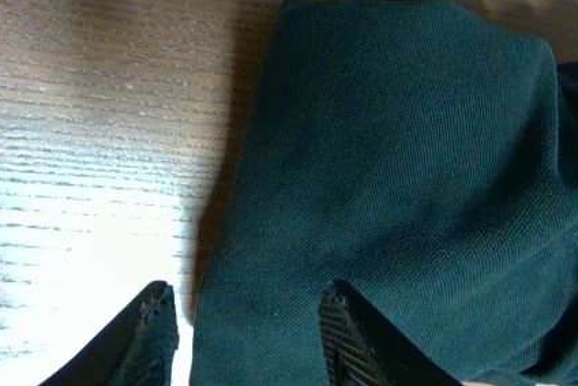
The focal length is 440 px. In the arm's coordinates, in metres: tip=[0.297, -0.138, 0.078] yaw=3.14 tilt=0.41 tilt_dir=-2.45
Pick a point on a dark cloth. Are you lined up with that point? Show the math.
Dark cloth: pixel (460, 168)
Going straight down, the gripper lands at: (178, 189)
Gap right in the image ≈ 0.079 m
Gap up in the image ≈ 0.018 m
Image right, in the arm's axes = (cos(yaw), sin(yaw)) = (cos(3.14), sin(3.14)) = (-1.000, 0.002)
Image up, in the arm's axes = (-sin(yaw), cos(yaw)) = (-0.002, -1.000)
Move = gap right × image right + gap up × image up = 0.079 × (-1.000, 0.002) + 0.018 × (-0.002, -1.000) = (-0.079, -0.018) m
Target = tip + move = (0.297, -0.138) + (-0.079, -0.018) = (0.218, -0.156) m
Distance to move = √((-0.079)² + (-0.018)²) = 0.081 m
Lined up (within 0.02 m)? 0.081 ≥ 0.02, so no
